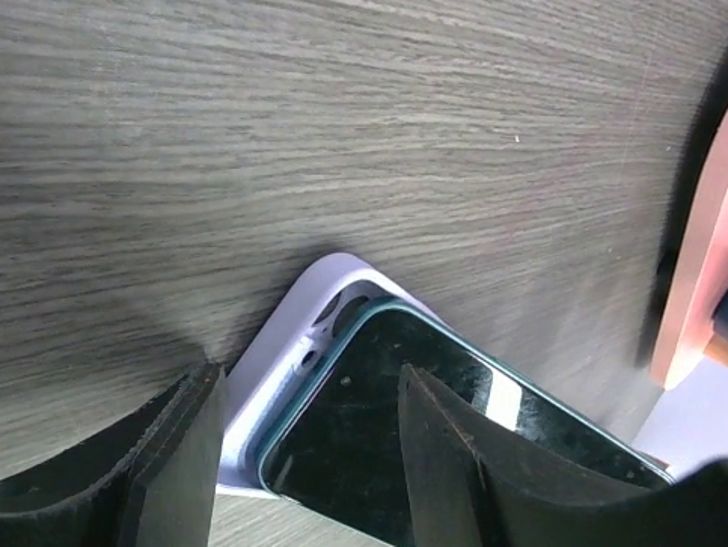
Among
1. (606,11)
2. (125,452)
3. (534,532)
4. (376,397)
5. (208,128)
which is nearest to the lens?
(534,532)

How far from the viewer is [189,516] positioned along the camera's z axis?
4.12 inches

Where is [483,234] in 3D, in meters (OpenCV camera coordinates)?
(0.043, -0.014, 0.217)

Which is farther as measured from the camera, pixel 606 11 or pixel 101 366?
pixel 606 11

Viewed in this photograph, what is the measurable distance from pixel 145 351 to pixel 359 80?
79 millimetres

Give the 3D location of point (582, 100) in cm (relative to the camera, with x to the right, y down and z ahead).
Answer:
(7.9, -6.3, 22.2)

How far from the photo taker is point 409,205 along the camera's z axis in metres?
0.176

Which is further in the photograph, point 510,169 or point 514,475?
point 510,169

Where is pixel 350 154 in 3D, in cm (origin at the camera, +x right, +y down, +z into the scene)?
(-0.4, -2.9, 14.8)

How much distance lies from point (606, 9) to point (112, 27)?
0.170 m

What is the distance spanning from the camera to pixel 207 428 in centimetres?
12.1

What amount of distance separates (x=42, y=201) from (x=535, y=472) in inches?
3.52

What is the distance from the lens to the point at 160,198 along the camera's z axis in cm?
11.5

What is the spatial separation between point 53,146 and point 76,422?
63mm

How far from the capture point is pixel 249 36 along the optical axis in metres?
0.113

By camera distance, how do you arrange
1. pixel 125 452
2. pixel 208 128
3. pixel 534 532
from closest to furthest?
1. pixel 534 532
2. pixel 125 452
3. pixel 208 128

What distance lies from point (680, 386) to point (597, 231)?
578mm

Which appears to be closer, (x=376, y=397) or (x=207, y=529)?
(x=207, y=529)

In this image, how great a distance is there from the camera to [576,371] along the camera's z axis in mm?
403

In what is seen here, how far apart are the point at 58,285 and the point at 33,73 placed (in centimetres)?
3.9

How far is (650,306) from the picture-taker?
1.510ft

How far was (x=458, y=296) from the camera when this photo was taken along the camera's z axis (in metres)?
0.227

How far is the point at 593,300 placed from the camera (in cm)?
35.1
